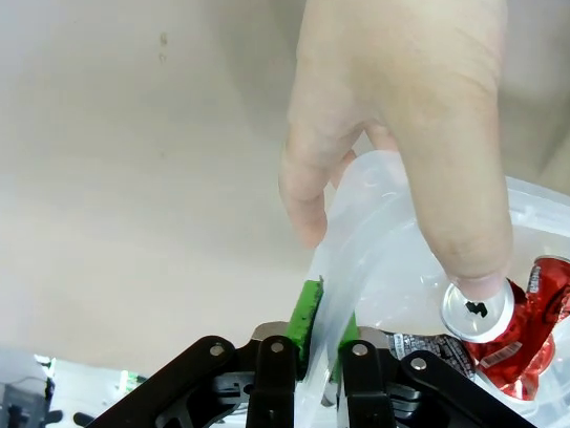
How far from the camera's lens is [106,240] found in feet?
1.131

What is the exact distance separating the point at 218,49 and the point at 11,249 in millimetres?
306

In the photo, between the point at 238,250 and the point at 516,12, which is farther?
the point at 238,250

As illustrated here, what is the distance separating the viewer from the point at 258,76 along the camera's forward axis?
276 mm

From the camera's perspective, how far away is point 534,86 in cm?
29.3

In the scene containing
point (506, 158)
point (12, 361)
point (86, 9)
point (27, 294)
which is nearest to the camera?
point (86, 9)

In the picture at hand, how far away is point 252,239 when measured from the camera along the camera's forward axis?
1.183 feet

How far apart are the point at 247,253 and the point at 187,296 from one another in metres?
0.088

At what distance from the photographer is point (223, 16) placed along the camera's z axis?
248mm

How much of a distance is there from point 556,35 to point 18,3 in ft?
1.543

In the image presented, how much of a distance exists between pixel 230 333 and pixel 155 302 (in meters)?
0.097

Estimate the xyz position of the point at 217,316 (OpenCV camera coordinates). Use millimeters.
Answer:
(-77, 115, 416)

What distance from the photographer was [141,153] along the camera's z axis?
0.301 meters

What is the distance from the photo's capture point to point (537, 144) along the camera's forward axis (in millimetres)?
329

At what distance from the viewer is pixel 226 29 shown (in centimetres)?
25.4

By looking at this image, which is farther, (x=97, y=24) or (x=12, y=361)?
(x=12, y=361)

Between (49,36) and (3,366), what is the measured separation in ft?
8.350

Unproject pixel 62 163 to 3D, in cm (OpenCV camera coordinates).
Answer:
(-19.7, -4.5, 29.5)

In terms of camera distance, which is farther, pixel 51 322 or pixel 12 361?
pixel 12 361

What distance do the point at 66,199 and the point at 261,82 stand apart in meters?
0.209

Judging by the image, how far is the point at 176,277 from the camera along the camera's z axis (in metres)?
0.378

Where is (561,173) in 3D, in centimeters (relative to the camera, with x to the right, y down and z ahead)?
(31.5, -4.6, 35.3)

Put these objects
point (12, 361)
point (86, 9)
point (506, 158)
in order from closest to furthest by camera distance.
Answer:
1. point (86, 9)
2. point (506, 158)
3. point (12, 361)
